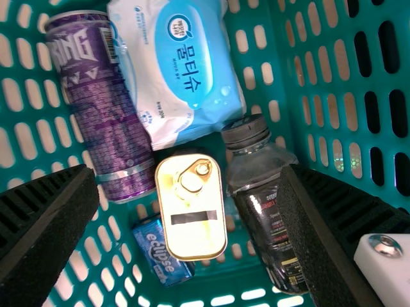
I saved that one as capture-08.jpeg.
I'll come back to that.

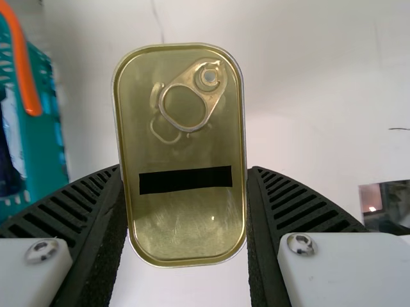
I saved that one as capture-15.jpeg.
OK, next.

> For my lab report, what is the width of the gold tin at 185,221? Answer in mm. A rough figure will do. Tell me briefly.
Best guess: 56 mm.
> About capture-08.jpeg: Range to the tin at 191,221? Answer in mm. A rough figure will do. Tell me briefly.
Roughly 228 mm from the viewpoint.
